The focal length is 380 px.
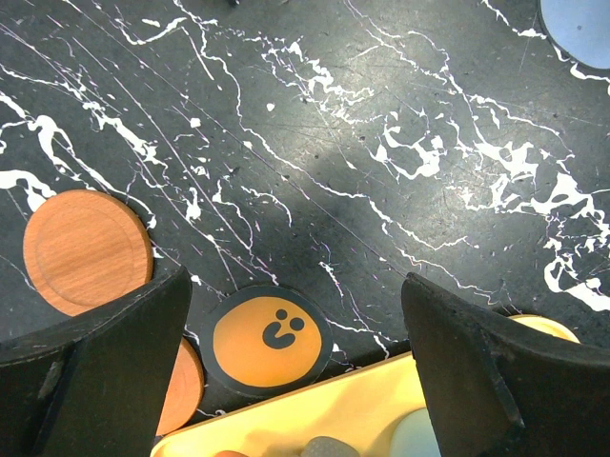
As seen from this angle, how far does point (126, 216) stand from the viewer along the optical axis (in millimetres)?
241

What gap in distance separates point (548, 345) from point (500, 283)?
17.9cm

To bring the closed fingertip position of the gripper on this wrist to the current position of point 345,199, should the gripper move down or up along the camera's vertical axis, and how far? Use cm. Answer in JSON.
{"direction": "up", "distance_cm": 3.9}

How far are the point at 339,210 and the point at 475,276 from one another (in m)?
0.096

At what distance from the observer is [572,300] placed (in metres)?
0.235

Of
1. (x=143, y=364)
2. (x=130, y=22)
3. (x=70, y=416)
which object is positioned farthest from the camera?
(x=130, y=22)

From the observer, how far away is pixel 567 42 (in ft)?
0.685

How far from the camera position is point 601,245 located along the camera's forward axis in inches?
8.95

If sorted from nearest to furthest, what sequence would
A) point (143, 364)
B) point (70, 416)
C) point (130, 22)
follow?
point (70, 416)
point (143, 364)
point (130, 22)

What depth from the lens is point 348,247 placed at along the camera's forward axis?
0.240 meters

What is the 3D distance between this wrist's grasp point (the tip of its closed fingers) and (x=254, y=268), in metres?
0.102

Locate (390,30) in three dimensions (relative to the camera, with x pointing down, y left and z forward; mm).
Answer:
(-117, -54, 216)

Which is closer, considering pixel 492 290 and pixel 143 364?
pixel 143 364

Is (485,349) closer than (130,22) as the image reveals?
Yes

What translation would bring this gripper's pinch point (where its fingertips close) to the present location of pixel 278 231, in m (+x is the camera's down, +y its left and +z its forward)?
(-0.018, 0.011, 0.093)

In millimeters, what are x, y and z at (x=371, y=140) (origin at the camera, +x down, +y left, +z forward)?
(-55, -45, 228)

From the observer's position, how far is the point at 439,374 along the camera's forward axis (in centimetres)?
10.7

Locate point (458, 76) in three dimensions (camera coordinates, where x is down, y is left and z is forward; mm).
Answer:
(-91, -94, 218)

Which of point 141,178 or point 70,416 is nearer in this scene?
point 70,416

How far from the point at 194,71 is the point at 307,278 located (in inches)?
5.82

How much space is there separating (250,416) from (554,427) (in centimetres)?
23.4

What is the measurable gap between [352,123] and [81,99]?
0.173m

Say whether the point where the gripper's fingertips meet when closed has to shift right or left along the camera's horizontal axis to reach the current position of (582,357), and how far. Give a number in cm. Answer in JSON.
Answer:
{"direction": "right", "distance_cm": 5.2}

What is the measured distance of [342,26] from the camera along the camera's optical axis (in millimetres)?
218

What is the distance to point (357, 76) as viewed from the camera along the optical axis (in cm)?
22.2

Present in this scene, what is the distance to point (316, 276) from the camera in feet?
0.804

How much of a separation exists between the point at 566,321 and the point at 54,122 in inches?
13.99
